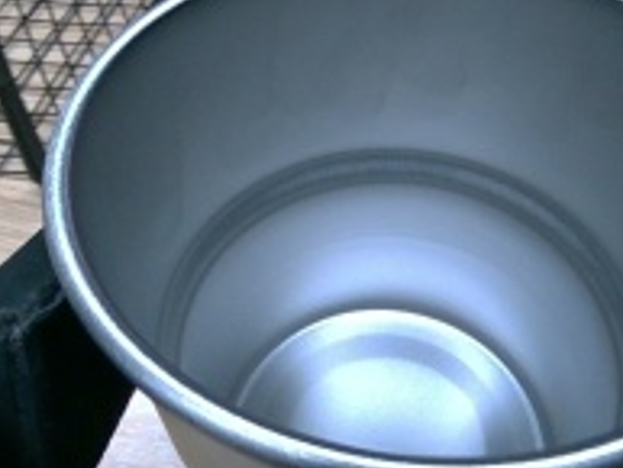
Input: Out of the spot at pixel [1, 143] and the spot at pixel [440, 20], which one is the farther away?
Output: The spot at pixel [1, 143] lies farther out.
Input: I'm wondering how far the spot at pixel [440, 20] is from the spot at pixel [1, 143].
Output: 16.2 cm or so.
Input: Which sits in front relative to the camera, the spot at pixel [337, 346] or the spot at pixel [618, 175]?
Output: The spot at pixel [618, 175] is nearer.
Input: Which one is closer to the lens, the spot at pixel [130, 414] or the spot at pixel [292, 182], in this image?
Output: Looks like the spot at pixel [292, 182].
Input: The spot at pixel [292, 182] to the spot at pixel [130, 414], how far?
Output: It comes to 7.5 cm.
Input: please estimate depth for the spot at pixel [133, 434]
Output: 15.3 cm.
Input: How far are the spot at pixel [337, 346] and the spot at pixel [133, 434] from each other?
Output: approx 5.5 cm
